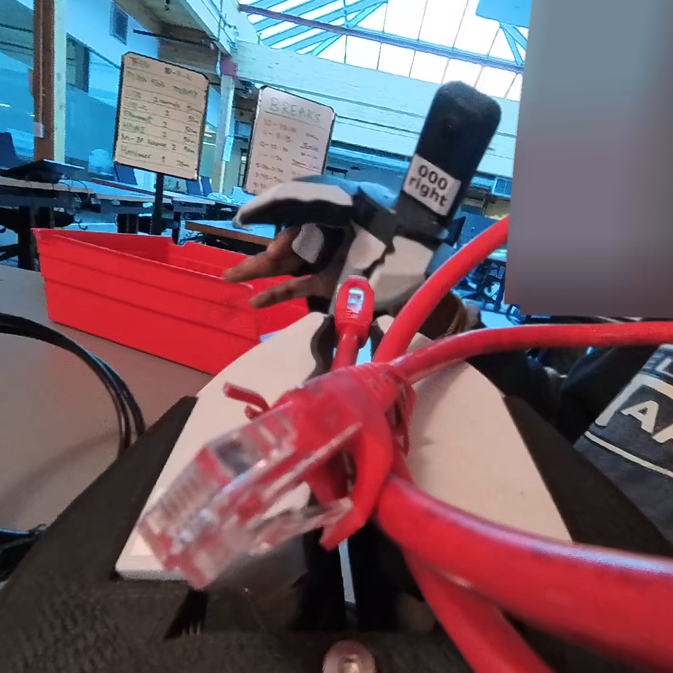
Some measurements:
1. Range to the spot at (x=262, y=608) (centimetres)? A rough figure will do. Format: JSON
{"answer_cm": 7}
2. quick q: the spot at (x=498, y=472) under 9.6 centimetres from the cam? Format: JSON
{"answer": true}
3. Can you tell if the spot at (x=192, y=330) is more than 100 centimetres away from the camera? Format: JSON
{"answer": false}
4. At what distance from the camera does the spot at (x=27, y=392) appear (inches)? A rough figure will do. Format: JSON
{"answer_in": 15}
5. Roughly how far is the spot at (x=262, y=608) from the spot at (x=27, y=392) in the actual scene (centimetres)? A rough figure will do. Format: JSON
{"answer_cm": 38}
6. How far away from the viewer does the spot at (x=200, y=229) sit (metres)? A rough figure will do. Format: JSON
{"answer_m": 1.85}
